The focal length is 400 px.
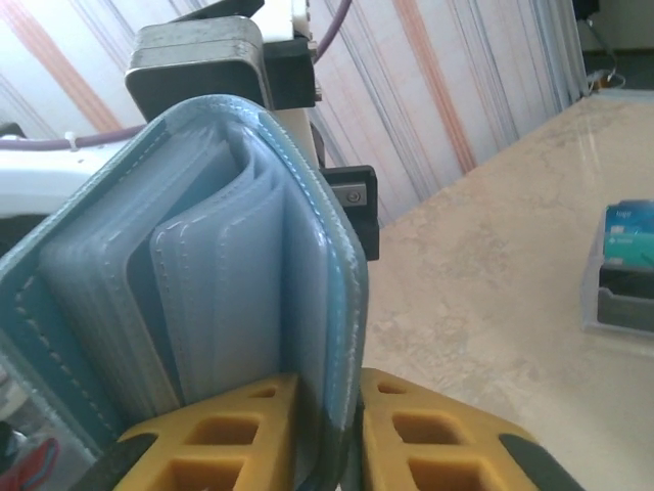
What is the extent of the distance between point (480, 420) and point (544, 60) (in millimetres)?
887

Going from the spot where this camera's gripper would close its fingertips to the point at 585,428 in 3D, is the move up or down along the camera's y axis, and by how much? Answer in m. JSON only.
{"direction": "down", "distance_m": 0.123}

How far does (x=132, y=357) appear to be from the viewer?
0.069 m

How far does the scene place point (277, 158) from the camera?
8.5 centimetres

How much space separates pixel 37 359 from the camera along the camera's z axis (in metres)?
0.063

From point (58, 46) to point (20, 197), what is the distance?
1.234ft

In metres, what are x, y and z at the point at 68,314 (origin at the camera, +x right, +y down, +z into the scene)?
(-0.042, 0.012, 0.065)

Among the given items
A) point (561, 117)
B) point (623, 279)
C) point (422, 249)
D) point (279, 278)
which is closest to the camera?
point (279, 278)

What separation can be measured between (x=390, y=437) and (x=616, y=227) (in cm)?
45.4

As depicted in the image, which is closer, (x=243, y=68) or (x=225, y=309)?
(x=225, y=309)

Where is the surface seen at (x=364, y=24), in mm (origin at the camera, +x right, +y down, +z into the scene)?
(67, -367, 671)

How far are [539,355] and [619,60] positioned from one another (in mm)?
2807

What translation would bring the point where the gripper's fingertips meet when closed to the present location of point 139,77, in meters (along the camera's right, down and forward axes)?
(-0.057, -0.085, 0.028)

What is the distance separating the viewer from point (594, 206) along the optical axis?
0.528 m

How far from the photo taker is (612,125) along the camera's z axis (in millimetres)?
644

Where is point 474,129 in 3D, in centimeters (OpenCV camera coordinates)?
(29.7, -22.4, 79.3)

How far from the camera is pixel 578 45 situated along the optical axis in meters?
0.745

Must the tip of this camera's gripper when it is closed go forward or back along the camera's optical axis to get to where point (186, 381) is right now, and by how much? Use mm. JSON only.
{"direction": "back", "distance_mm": 17}

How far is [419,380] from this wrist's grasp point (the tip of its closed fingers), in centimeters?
39.9

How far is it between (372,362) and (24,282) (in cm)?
48.6

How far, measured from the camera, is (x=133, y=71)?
12.1 cm

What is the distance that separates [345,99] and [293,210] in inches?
26.86

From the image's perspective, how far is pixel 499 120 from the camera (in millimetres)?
796

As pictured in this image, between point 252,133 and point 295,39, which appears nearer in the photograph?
point 252,133

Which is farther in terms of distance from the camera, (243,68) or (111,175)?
(243,68)

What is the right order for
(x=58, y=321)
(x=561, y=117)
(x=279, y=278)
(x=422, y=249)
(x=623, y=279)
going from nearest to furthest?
(x=58, y=321), (x=279, y=278), (x=623, y=279), (x=422, y=249), (x=561, y=117)

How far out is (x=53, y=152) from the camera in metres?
0.315
